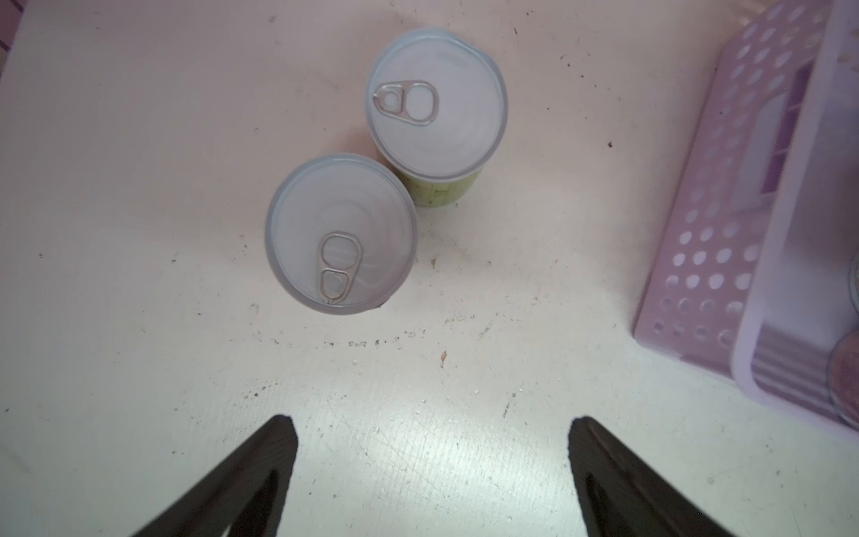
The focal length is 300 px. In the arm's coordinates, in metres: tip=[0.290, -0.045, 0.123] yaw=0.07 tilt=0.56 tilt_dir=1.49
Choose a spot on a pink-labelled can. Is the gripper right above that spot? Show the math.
Pink-labelled can: pixel (341, 235)
Going straight down, the gripper lands at: (415, 355)
Offset right in the picture ≈ -0.038 m
Offset up in the picture ≈ 0.069 m
Picture right, in the arm's axes = (cos(yaw), sin(yaw)) = (cos(0.07), sin(0.07)) = (0.998, 0.070)
Picture up, in the arm's axes = (-sin(yaw), cos(yaw)) = (-0.070, 0.998)
Move = offset right × picture right + offset up × picture up = -0.038 × (0.998, 0.070) + 0.069 × (-0.070, 0.998) = (-0.043, 0.066) m
Goal = tip + move = (0.290, -0.045) + (-0.043, 0.066) = (0.247, 0.021) m
Distance to move = √((-0.043)² + 0.066²) = 0.079 m
Lined up (within 0.02 m)? 0.079 ≥ 0.02, so no
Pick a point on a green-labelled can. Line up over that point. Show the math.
Green-labelled can: pixel (436, 104)
Going straight down, the gripper lands at: (415, 355)
Offset right in the picture ≈ 0.009 m
Offset up in the picture ≈ 0.133 m
Picture right, in the arm's axes = (cos(yaw), sin(yaw)) = (cos(0.07), sin(0.07)) = (0.998, 0.070)
Picture up, in the arm's axes = (-sin(yaw), cos(yaw)) = (-0.070, 0.998)
Move = offset right × picture right + offset up × picture up = 0.009 × (0.998, 0.070) + 0.133 × (-0.070, 0.998) = (0.000, 0.133) m
Goal = tip + move = (0.290, -0.045) + (0.000, 0.133) = (0.290, 0.088) m
Distance to move = √(0.000² + 0.133²) = 0.133 m
Lined up to begin with (within 0.02 m)? 0.133 ≥ 0.02, so no
